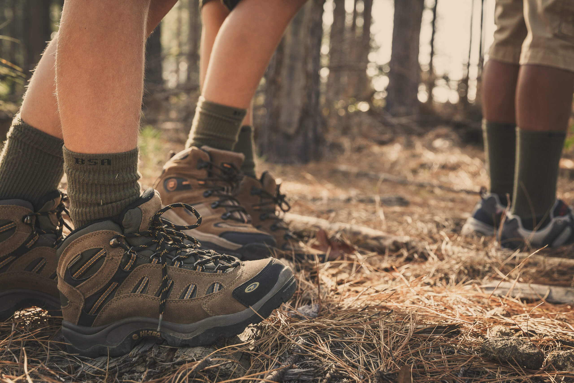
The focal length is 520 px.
| true length of the hiking boot at (159, 285) | 11 inches. |
| the olive green sock at (536, 176) width across | 3 inches. |
